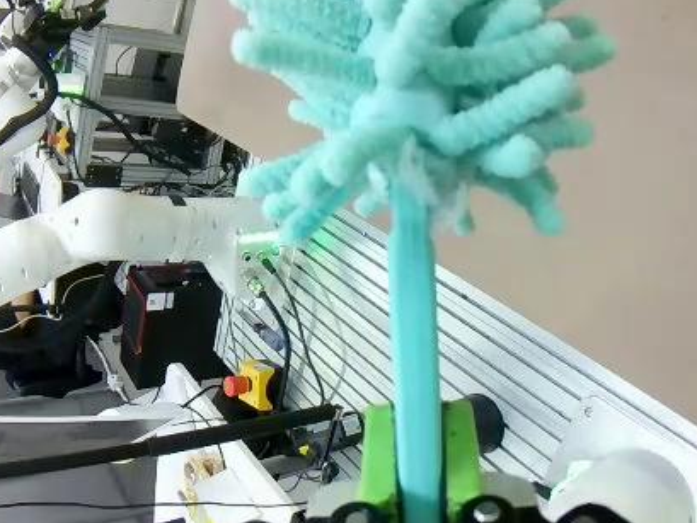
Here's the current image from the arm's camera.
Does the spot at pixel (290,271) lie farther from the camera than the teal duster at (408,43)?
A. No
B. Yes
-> B
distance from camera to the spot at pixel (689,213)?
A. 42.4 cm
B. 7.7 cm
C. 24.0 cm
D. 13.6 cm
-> A
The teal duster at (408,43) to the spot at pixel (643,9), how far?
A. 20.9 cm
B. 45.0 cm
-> B
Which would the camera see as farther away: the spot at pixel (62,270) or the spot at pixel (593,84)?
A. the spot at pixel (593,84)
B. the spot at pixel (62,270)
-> B
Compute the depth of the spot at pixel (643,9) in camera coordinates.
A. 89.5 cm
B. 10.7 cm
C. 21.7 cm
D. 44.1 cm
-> D
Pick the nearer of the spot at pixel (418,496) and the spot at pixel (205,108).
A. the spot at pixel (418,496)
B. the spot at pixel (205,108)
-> A
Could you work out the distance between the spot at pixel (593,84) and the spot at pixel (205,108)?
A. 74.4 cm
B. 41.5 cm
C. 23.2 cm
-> A
